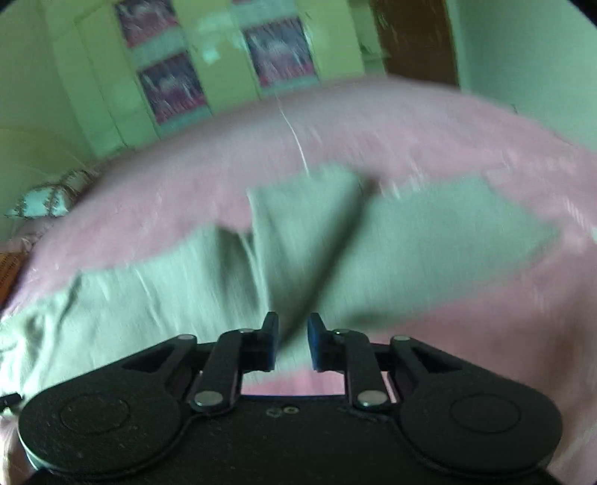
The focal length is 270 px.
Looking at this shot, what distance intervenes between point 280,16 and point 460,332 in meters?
1.908

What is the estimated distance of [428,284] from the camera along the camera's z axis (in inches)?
7.71

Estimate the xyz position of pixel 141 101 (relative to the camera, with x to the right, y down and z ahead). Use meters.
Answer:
(-1.020, -1.023, 1.484)

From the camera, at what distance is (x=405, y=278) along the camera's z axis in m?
0.207

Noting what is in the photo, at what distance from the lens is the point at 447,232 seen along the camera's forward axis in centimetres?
23.2

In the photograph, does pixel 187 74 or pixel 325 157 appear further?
pixel 187 74

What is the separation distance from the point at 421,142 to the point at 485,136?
13.0cm

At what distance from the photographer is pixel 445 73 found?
1911 mm

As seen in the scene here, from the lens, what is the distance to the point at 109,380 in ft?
0.178

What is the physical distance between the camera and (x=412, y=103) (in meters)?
0.567

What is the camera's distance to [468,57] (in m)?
1.713

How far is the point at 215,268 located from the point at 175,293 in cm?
5.0

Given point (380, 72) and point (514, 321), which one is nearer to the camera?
point (514, 321)

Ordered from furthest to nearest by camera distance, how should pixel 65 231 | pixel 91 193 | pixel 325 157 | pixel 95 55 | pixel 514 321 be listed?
pixel 95 55 > pixel 91 193 > pixel 65 231 > pixel 325 157 > pixel 514 321

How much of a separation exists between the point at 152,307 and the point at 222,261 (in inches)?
3.59

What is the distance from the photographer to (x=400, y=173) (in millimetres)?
342

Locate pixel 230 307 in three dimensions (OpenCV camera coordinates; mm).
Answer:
(-53, 47, 236)
